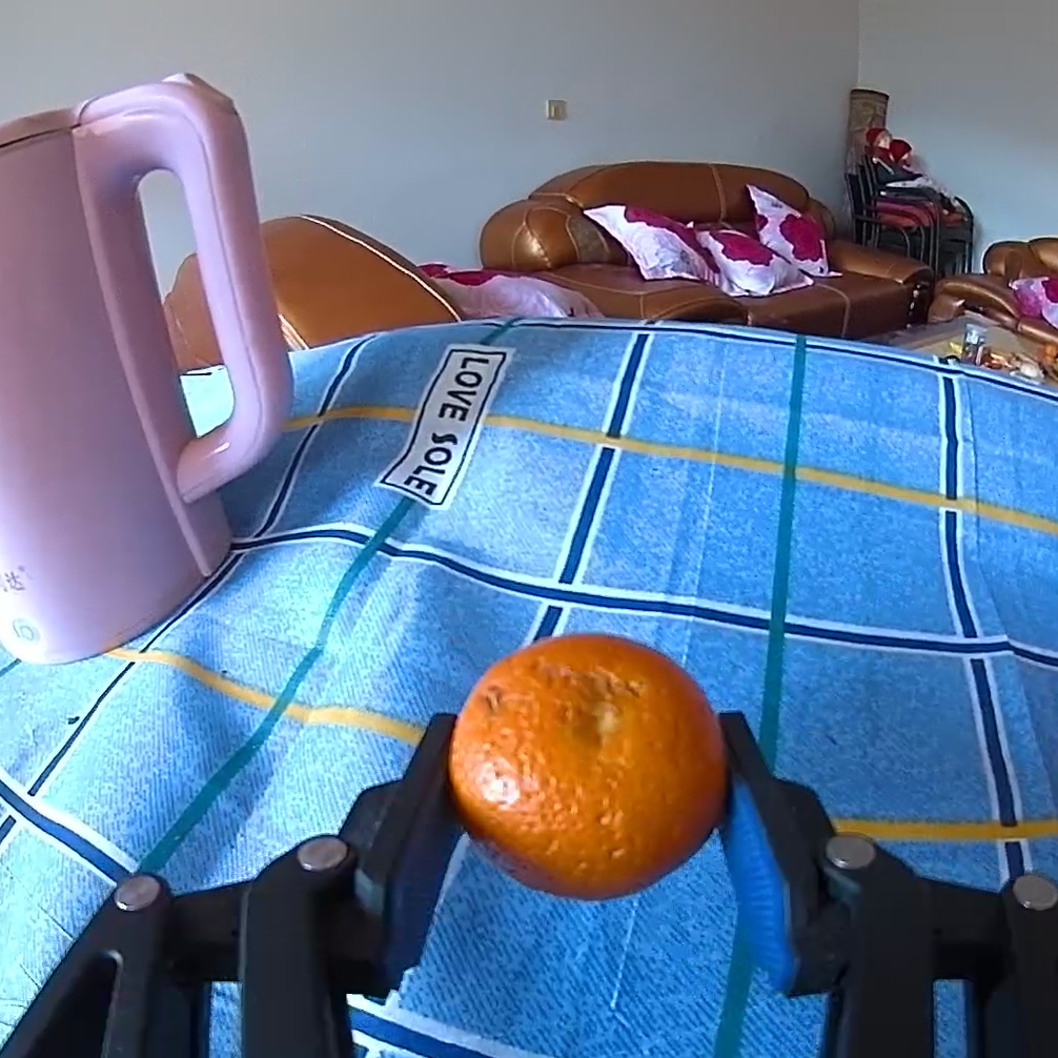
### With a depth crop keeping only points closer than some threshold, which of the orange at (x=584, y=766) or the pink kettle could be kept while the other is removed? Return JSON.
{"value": "the orange"}

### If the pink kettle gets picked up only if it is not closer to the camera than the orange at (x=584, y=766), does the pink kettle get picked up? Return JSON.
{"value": "yes"}

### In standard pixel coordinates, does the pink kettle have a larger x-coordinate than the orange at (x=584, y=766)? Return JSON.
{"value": "no"}

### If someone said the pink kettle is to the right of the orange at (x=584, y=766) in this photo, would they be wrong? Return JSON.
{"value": "yes"}

